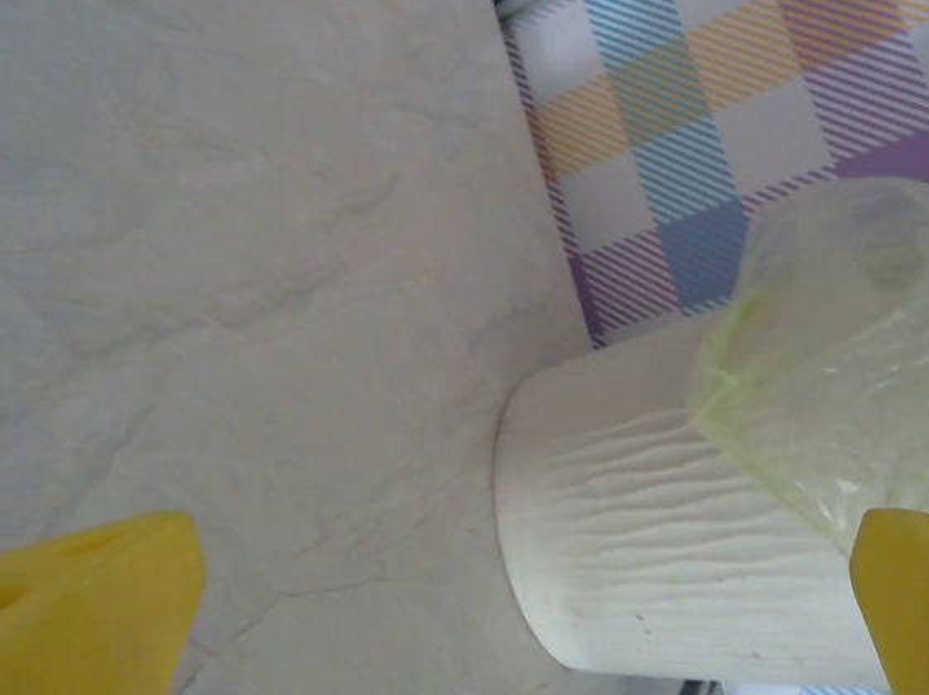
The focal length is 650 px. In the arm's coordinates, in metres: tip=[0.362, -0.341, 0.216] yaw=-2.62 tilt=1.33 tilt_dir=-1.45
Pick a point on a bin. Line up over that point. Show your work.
Bin: pixel (663, 565)
Where the gripper would land: left of the picture
Gap right in the picture: about 0.272 m
Gap up in the picture: about 0.071 m
Picture right, in the arm's axes = (cos(yaw), sin(yaw)) = (cos(-2.62), sin(-2.62)) = (-0.867, -0.498)
Picture up, in the arm's axes = (-sin(yaw), cos(yaw)) = (0.498, -0.867)
Move = gap right * picture right + gap up * picture up = 0.272 * (-0.867, -0.498) + 0.071 * (0.498, -0.867) = (-0.200, -0.197) m
New position = tip + move = (0.362, -0.341) + (-0.200, -0.197) = (0.162, -0.538) m
Length of the move = sqrt((-0.200)^2 + (-0.197)^2) = 0.281 m
Lined up already (within 0.02 m)? 0.281 >= 0.02, so no
